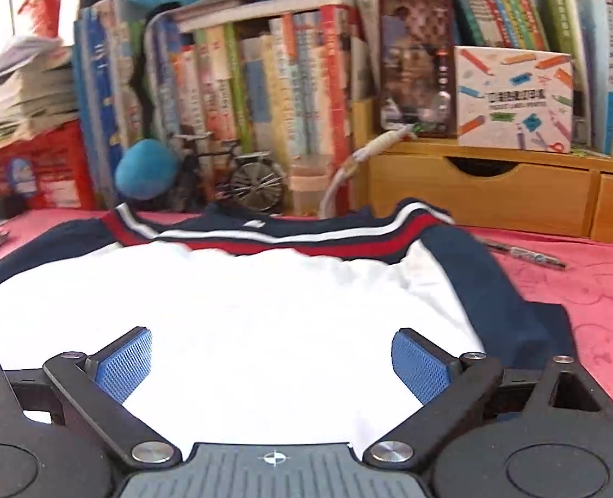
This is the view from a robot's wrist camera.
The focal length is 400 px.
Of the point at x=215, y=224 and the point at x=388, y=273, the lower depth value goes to the point at x=388, y=273.
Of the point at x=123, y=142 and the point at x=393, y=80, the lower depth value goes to the point at x=393, y=80.
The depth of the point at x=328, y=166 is 0.429 meters.
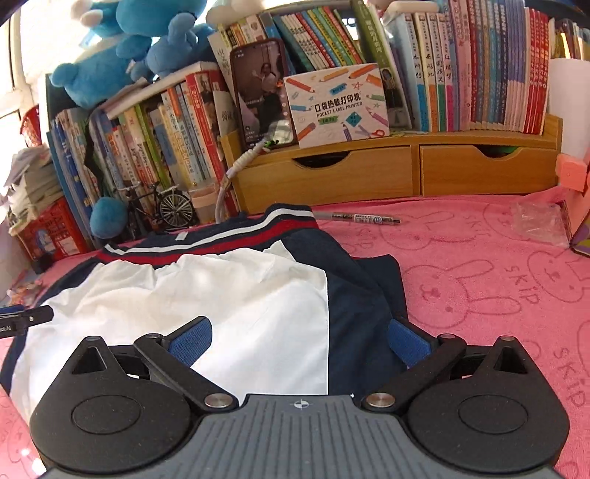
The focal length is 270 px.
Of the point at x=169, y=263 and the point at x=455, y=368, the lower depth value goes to the point at x=455, y=368.
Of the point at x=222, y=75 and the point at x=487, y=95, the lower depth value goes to the point at x=487, y=95.
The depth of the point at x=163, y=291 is 0.214 meters.
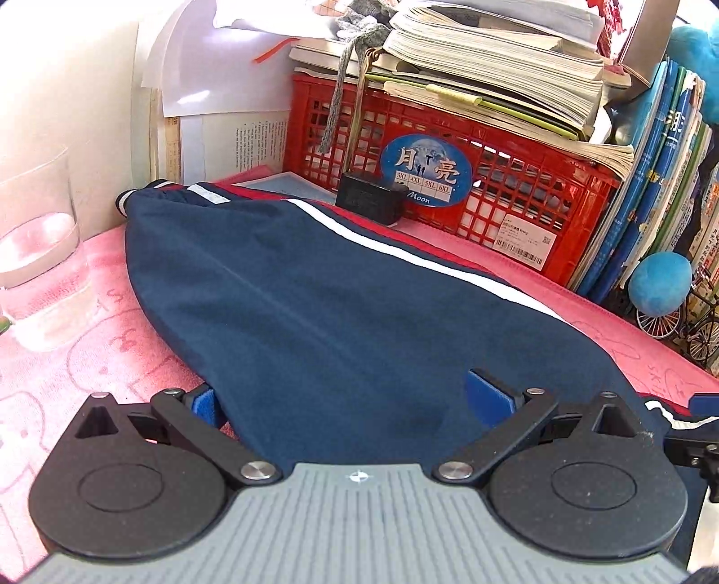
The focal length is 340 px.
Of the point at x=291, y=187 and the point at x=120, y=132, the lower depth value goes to the point at x=120, y=132.
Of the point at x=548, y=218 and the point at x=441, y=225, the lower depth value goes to the point at x=548, y=218.
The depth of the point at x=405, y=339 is 0.171 meters.
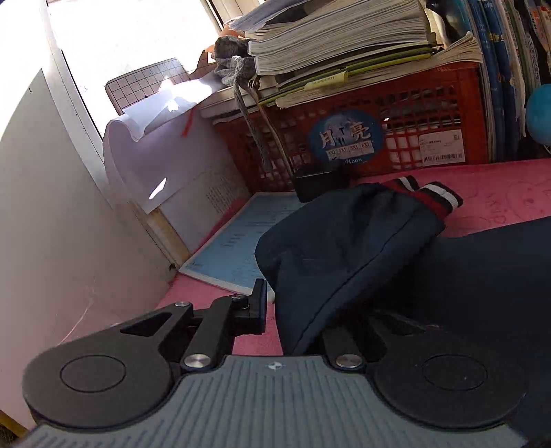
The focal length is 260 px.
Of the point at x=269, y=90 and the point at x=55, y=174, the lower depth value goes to the point at x=55, y=174.
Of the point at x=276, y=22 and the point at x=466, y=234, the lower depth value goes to the point at x=466, y=234.
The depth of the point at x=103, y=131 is 0.262 meters.
